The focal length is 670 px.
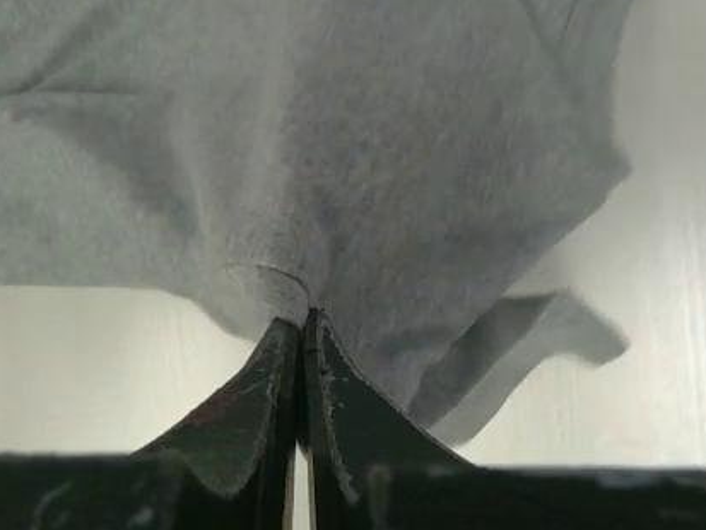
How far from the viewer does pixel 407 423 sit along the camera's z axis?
0.089 meters

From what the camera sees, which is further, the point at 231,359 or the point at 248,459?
the point at 231,359

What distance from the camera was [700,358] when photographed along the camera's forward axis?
13.07 inches

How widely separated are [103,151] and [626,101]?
0.869ft

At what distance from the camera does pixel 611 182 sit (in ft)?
1.077

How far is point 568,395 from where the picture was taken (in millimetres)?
352

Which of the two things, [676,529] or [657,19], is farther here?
[657,19]

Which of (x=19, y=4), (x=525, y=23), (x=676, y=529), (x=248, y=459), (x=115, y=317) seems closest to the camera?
(x=676, y=529)

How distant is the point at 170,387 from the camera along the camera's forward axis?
1.390 feet

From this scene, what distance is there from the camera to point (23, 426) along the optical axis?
1.521 ft

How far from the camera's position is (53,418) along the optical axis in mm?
455

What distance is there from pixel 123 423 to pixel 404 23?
12.09 inches

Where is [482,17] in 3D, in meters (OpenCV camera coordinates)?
(0.060, -0.114, 0.307)

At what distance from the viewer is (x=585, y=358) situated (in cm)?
34.7

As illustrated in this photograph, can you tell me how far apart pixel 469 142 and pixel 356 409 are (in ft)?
0.755

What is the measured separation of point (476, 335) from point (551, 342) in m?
0.048

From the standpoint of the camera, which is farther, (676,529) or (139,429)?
(139,429)

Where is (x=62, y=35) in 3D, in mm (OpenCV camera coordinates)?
(-158, -125, 350)

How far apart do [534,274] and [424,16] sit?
14.0 centimetres

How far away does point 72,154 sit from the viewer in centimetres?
33.8

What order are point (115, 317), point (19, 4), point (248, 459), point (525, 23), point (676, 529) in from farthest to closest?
1. point (115, 317)
2. point (19, 4)
3. point (525, 23)
4. point (248, 459)
5. point (676, 529)

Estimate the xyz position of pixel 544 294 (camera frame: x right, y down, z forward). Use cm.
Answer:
(9.6, 1.5, 34.2)

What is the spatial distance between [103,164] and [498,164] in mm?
197
